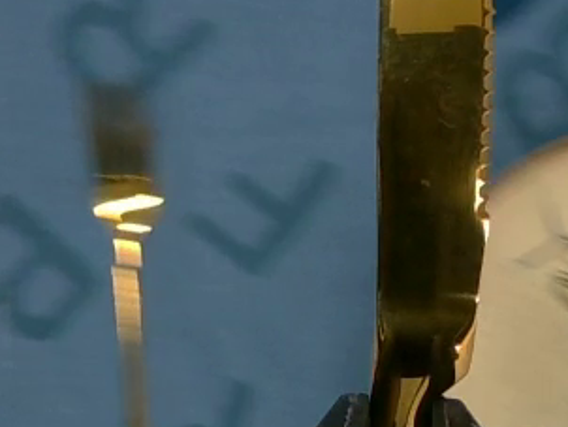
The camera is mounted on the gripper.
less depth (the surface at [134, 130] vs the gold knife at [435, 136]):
gold knife at [435, 136]
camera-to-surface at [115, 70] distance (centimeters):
31.2
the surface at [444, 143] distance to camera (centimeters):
11.5
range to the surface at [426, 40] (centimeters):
11.1
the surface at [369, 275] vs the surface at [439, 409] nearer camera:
surface at [439, 409]
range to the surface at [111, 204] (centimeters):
31.6
